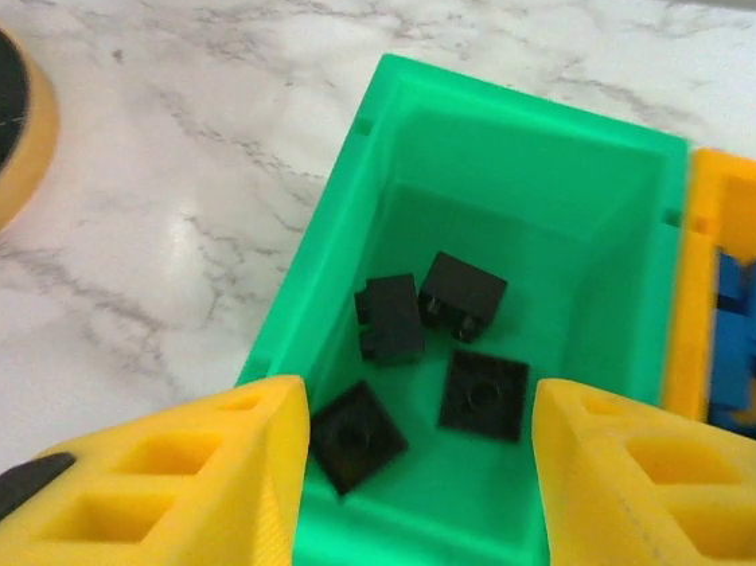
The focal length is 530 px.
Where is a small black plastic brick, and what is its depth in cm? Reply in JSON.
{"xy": [357, 438], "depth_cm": 19.7}
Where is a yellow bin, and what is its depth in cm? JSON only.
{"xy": [751, 209], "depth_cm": 19.9}
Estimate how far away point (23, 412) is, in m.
0.22
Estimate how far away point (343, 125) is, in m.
0.28
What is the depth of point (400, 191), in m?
0.26
